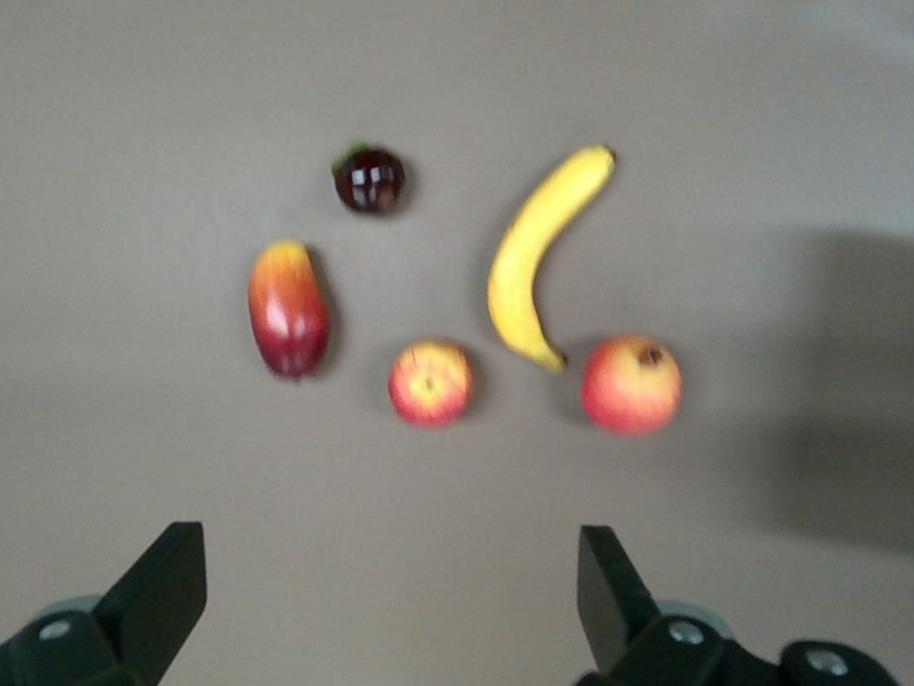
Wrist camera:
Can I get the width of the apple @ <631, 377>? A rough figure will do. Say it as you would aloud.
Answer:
Seven centimetres.
